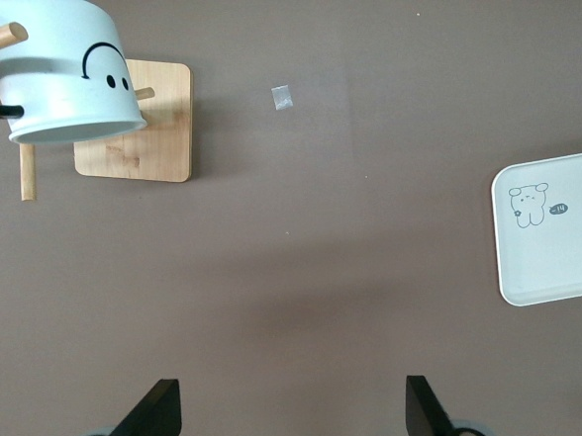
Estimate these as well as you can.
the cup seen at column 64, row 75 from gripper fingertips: 26 centimeters.
